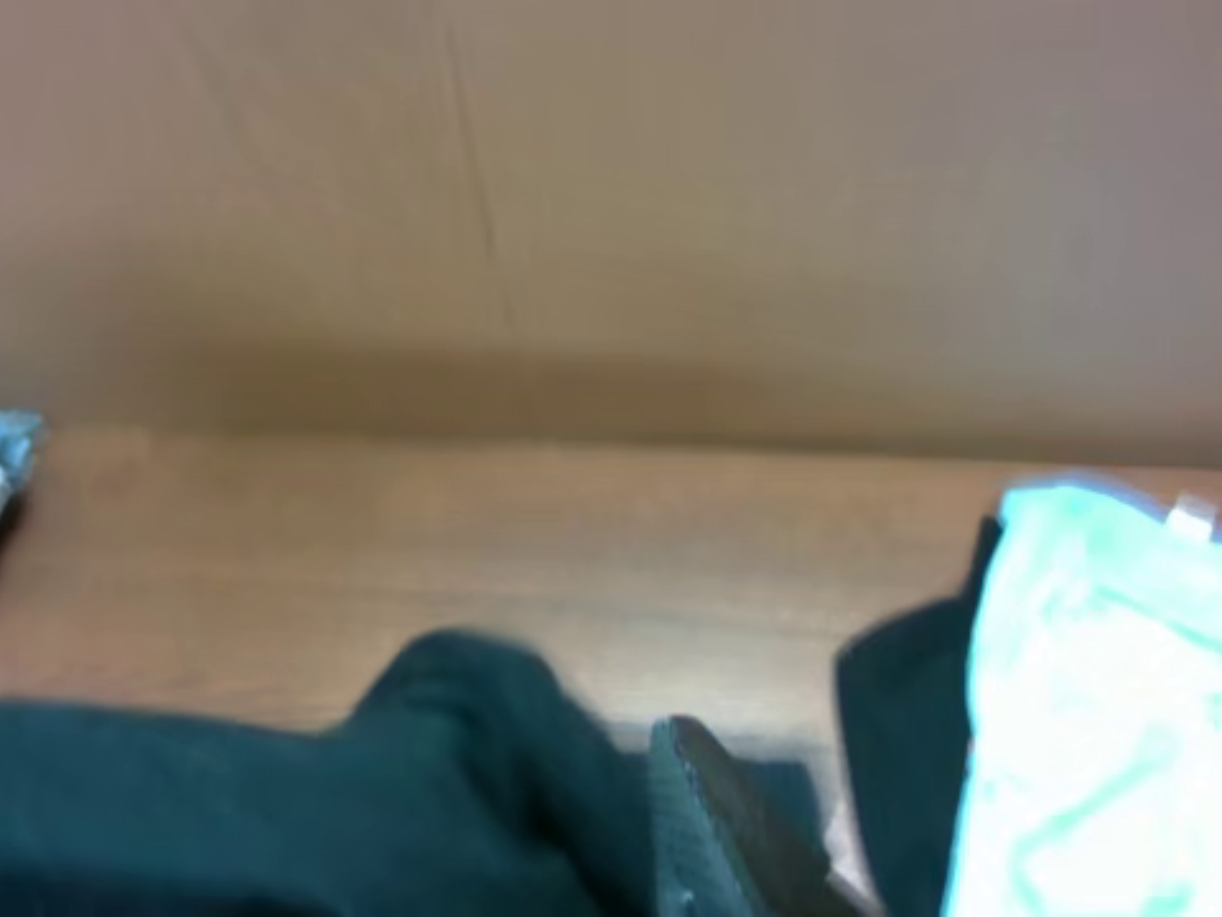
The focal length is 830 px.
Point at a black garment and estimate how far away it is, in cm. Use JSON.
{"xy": [899, 666], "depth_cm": 59.2}
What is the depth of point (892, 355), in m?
0.61
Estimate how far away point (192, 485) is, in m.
0.80
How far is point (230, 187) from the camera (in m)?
0.54
